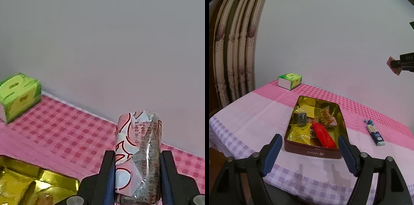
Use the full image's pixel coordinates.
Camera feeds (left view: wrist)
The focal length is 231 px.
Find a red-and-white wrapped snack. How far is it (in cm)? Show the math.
Location: (138, 155)
Edges: (115, 159), (159, 160)
Apparent size = sqrt((159 - 115)^2 + (160 - 159)^2) = 44 px
Real size: about 2.1 cm
Depth = focal length * real size / apparent size = 231 * 2.1 / 44 = 11.0 cm
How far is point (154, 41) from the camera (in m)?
0.47
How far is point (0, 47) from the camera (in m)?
0.66
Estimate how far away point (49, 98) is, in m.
0.63
